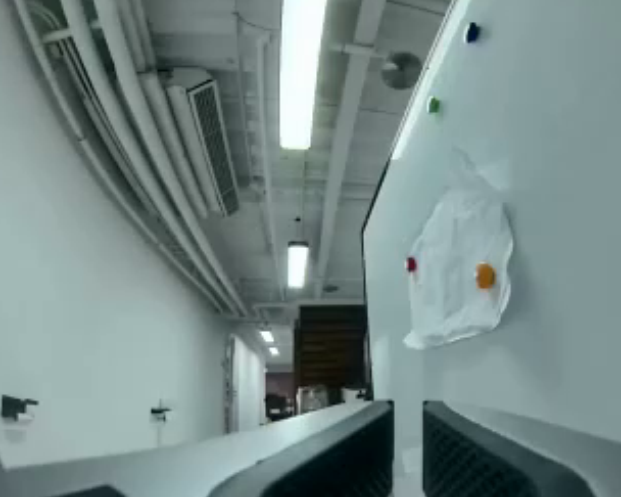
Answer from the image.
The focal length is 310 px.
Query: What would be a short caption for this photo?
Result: White bag pinned to a whiteboard
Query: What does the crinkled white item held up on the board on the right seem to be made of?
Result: It looks like it is made of thin plastic.
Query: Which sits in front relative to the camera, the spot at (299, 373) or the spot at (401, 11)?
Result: spot at (401, 11)
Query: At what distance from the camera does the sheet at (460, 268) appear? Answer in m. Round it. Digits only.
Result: 0.4
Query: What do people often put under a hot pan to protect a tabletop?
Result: A trivet
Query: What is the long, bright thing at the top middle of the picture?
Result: A ceiling light
